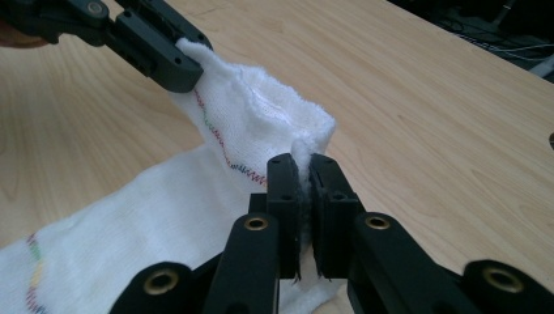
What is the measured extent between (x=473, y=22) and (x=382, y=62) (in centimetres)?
190.0

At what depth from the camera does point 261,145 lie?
100 millimetres

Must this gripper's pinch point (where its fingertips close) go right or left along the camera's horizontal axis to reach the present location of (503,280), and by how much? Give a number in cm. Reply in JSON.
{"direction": "right", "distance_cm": 3.2}

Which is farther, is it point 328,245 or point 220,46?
point 220,46

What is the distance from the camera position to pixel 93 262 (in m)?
0.17

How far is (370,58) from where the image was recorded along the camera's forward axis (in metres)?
0.32

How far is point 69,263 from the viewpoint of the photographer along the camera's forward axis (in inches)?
6.73

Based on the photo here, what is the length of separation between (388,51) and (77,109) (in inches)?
12.85

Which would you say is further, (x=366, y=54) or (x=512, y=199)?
(x=366, y=54)

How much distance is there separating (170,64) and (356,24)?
306mm

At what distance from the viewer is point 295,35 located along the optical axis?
338mm

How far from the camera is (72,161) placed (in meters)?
0.22

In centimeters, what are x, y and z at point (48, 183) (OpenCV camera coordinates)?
(-16.4, 2.0, 20.3)

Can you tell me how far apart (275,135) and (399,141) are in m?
0.18

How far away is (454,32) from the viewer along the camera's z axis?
1640 mm

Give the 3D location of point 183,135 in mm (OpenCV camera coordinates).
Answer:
(-77, -18, 236)

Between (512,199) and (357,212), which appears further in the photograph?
(512,199)

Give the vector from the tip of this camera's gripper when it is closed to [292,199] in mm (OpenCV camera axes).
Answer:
(-5, 4, -40)

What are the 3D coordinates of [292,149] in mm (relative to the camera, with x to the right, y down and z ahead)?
(5, -2, 96)

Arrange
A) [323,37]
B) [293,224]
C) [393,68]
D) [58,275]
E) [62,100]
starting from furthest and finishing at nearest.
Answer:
[323,37] > [393,68] > [62,100] > [58,275] > [293,224]

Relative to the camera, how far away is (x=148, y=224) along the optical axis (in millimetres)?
186

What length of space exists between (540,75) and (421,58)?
5.151 ft

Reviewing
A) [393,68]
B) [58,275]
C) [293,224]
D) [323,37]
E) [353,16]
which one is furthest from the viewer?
[353,16]

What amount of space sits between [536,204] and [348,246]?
226 millimetres

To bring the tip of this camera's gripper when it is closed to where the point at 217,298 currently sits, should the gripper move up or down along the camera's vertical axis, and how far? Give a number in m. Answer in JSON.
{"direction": "down", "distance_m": 0.017}

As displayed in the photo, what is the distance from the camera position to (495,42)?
1592 millimetres

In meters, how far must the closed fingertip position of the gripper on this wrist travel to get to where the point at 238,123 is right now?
0.03
